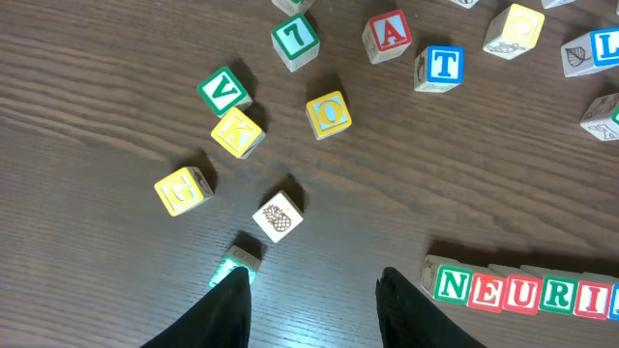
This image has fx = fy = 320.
camera-to-pineapple cube distance = 25 centimetres
the pineapple cube aperture needed = 3 centimetres
